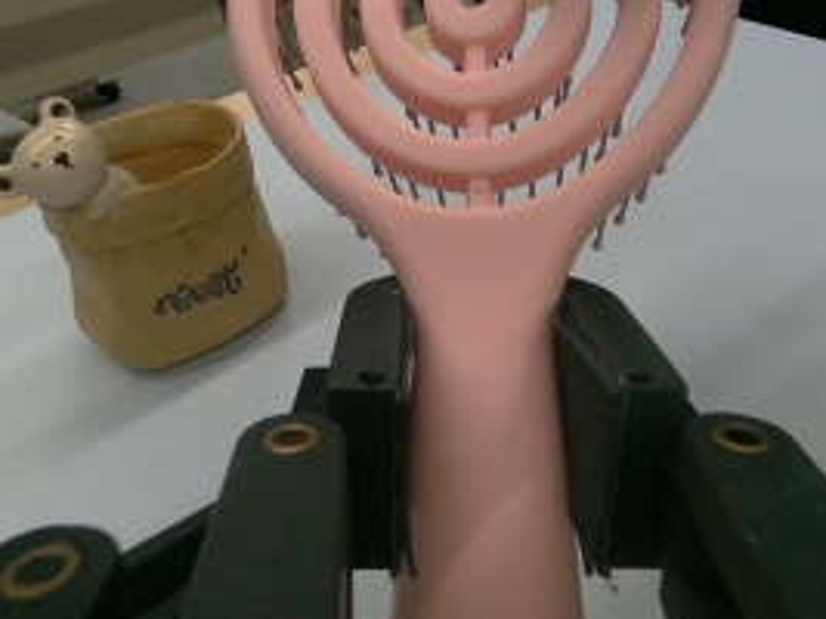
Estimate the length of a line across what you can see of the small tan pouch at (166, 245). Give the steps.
True span ~ 9.9 cm
Opposite edges: (124, 115), (200, 350)
Apparent span = sqrt((200 - 124)**2 + (350 - 115)**2) = 247 px
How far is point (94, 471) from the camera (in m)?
0.233
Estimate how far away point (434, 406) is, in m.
0.081
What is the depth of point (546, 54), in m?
0.082
